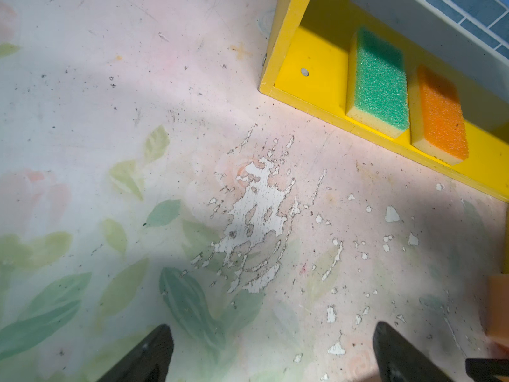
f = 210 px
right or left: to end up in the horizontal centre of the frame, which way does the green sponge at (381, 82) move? left
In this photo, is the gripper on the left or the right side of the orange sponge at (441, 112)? left
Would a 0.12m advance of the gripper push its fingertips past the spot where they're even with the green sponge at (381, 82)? no
